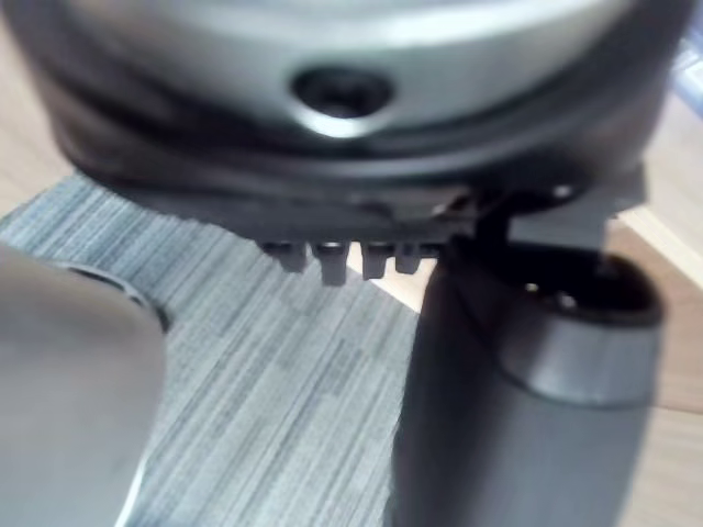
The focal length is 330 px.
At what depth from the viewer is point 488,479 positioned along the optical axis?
1.89 inches

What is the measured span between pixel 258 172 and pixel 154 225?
0.59 metres

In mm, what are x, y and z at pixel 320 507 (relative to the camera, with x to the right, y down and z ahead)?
(-77, 365, 543)

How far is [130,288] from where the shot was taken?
1.659ft

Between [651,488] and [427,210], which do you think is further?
[651,488]

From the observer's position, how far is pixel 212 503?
49.6cm

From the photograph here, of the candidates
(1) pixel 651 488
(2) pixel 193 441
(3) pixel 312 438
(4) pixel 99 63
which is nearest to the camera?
(4) pixel 99 63

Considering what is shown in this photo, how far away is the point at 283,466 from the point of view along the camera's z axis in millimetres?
535

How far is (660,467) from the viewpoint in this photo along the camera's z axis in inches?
16.12

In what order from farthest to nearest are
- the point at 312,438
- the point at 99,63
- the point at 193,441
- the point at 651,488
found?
the point at 312,438
the point at 193,441
the point at 651,488
the point at 99,63

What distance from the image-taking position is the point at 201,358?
0.52m

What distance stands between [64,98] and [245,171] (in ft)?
0.09

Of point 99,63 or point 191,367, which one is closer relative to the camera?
point 99,63

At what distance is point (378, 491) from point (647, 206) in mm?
576

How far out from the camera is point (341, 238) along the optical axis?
78 mm

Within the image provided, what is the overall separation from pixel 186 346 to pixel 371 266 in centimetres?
48.8

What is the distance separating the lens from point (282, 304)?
574mm

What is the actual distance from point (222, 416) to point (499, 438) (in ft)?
1.85

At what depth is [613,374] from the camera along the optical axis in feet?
0.14

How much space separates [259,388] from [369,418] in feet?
0.66

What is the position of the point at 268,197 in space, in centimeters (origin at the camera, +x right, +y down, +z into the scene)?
(-1.7, -1.5, 5.5)

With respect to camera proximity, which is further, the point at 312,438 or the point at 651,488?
the point at 312,438

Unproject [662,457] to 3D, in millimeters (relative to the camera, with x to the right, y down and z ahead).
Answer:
(375, 215, 411)
